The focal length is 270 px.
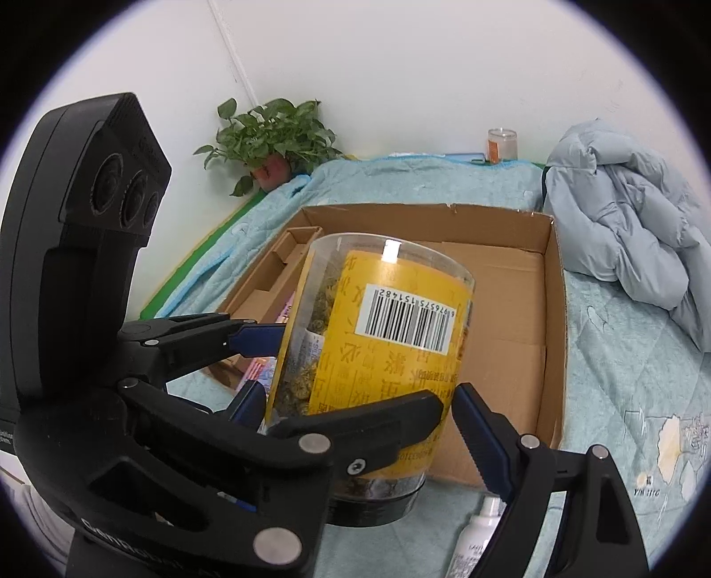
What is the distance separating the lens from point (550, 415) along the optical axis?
17.9 cm

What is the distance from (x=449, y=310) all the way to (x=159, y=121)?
0.981 metres

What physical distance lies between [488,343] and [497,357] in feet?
0.071

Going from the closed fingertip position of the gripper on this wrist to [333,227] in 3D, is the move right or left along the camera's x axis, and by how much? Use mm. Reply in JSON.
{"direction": "left", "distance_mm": 49}

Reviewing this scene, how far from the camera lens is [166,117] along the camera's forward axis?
1.779ft

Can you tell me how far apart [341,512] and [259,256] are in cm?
41.4

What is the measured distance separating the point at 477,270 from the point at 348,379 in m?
0.328

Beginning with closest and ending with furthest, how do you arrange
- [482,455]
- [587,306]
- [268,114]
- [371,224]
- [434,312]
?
[482,455]
[434,312]
[587,306]
[371,224]
[268,114]

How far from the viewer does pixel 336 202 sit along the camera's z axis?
2.190ft

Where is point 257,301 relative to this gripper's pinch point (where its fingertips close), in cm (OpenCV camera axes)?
(-15.1, -4.4, 25.7)

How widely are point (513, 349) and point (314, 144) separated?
86.6cm

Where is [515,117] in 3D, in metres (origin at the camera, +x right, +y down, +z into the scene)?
(0.439, -0.530, 0.529)

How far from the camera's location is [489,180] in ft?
1.812

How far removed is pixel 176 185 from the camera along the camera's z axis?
2.214 feet

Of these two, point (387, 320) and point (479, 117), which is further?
point (479, 117)

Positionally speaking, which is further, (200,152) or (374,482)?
(200,152)

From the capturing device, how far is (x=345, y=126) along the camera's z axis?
0.782 meters

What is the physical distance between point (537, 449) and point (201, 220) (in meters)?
1.015

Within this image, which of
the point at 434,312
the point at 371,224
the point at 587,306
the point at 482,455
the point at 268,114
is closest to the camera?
the point at 482,455

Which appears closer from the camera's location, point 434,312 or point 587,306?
point 434,312

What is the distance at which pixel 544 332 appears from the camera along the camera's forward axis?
26.9cm

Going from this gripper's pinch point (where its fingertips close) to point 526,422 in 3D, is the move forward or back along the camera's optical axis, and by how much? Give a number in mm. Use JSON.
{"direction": "forward", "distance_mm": 88}

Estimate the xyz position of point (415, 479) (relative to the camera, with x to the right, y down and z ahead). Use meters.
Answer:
(0.022, 0.068, 0.090)

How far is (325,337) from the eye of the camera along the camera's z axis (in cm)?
9.5

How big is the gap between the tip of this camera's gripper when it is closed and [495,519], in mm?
181

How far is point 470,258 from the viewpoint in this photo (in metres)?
0.377

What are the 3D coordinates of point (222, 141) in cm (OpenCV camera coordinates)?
(-45.3, -55.3, 70.2)
